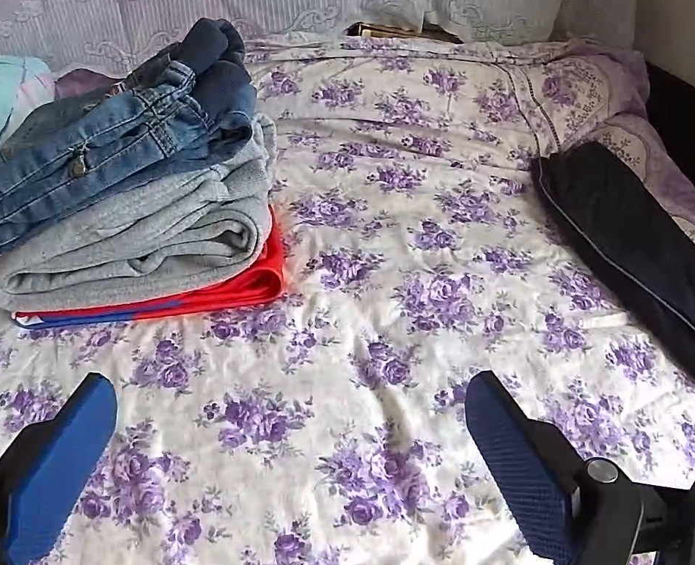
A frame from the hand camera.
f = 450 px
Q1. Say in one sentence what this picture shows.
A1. A gripper with two blue-padded fingers is held over a bed with a flowery sheet, where folded clothes are stacked on the left and a dark folded garment lies on the right.

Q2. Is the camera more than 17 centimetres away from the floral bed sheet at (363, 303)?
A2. yes

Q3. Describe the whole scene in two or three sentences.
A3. A bed is covered with a white sheet printed with purple flowers, and a pale patterned curtain hangs behind it. A pile of folded clothes, with jeans on top of grey and red items, sits on the left, while a dark garment with a thin light line along it lies on the right. Two blue-padded gripper fingers reach in from the bottom corners.

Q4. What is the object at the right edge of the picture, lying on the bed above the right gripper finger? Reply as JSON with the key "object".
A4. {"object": "dark folded garment with a thin light line along it"}

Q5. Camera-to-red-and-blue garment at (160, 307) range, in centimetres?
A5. The red-and-blue garment at (160, 307) sits about 32.9 centimetres away.

